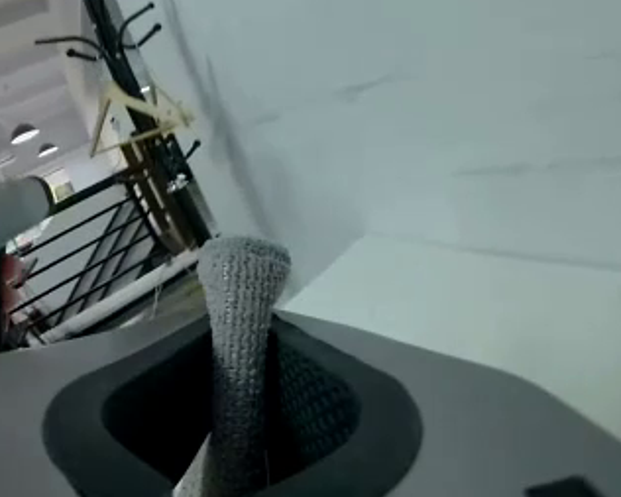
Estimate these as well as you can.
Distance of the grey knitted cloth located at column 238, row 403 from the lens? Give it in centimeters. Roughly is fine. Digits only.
10
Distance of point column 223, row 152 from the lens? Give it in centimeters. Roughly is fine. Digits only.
89
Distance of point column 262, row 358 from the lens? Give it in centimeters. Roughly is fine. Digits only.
10
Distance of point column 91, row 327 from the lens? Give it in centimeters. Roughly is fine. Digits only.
204
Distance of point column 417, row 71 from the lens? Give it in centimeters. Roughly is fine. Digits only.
35
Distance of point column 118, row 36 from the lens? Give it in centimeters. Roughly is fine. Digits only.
50
